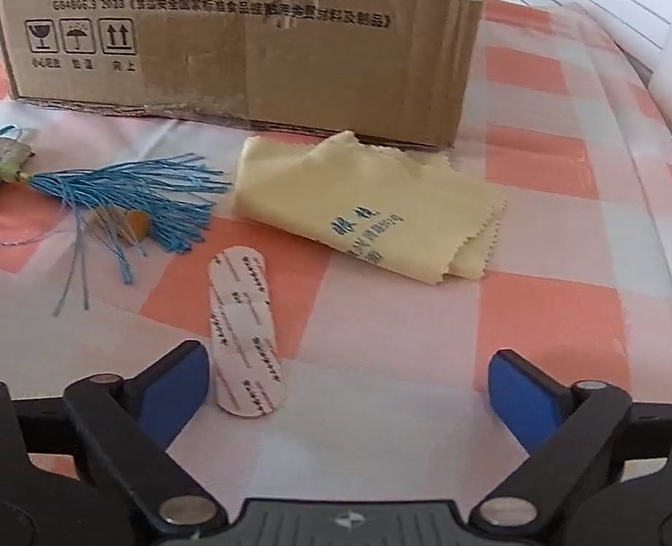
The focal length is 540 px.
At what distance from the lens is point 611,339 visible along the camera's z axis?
176 millimetres

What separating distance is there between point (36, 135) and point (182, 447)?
19.4cm

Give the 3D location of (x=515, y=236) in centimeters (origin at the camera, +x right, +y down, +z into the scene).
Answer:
(7.3, -1.4, 21.2)

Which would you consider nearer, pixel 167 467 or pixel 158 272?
pixel 167 467

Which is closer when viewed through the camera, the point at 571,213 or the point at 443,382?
the point at 443,382

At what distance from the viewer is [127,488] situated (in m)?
0.062

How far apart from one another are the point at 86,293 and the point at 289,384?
0.264ft

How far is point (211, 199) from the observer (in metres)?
0.220

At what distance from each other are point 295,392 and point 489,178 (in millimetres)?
138

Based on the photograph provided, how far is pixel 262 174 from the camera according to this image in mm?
228

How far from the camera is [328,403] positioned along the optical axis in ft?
0.518

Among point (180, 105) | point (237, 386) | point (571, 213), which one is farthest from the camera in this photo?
point (180, 105)

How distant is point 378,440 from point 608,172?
189 millimetres

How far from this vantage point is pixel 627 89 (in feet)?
1.081

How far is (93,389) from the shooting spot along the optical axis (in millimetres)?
87

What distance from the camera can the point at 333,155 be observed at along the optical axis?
23.0cm

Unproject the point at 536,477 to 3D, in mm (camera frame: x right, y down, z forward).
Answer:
(26, 28, 65)

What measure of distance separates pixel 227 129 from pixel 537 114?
17.3 centimetres

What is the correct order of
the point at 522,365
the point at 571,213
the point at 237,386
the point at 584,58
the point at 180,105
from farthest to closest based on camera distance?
the point at 584,58
the point at 180,105
the point at 571,213
the point at 237,386
the point at 522,365

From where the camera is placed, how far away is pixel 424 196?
0.222 m

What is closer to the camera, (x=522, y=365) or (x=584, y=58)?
(x=522, y=365)

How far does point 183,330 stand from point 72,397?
3.59 inches

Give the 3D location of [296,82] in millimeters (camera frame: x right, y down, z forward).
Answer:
(-18, -85, 232)
